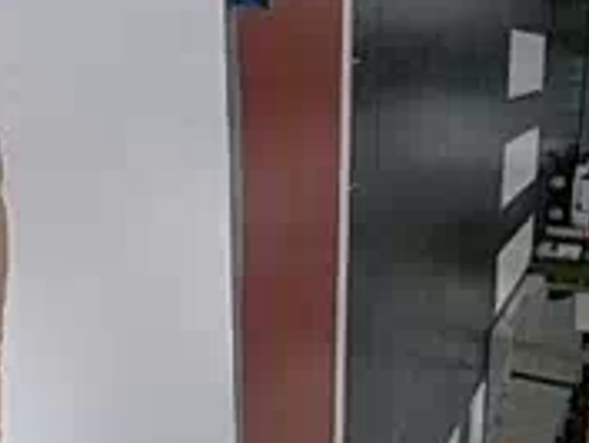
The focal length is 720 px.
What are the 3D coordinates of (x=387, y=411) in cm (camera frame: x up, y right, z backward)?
(-100.4, 46.6, -404.9)

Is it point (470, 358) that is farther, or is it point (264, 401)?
point (470, 358)

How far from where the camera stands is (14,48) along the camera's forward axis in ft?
1.049

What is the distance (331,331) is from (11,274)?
2.861 meters

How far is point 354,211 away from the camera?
3286 millimetres

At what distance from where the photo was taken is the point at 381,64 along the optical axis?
3.449 meters

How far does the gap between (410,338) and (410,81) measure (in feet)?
4.862

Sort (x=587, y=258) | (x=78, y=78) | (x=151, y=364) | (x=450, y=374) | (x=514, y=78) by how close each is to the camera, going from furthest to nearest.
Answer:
1. (x=587, y=258)
2. (x=514, y=78)
3. (x=450, y=374)
4. (x=151, y=364)
5. (x=78, y=78)

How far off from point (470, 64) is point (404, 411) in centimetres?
233.7

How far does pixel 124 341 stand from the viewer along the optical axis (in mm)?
422

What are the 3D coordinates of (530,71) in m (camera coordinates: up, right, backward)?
(1.430, 2.174, -7.372)

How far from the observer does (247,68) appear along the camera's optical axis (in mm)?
2244

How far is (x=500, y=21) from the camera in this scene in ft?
19.485

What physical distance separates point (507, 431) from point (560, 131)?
406.7 centimetres

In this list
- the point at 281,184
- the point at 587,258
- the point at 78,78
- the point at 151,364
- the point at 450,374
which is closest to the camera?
the point at 78,78

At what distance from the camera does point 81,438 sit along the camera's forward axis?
39.5 centimetres

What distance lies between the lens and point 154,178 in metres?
0.432

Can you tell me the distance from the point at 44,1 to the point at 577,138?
1190.4 centimetres

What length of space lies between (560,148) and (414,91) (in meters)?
6.527

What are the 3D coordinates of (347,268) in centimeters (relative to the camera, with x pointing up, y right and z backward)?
(-20.0, 21.2, -325.4)

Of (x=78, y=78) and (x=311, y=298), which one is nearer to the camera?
(x=78, y=78)

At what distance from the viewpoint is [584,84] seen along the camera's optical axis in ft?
38.461

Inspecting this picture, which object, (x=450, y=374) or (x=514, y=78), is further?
(x=514, y=78)
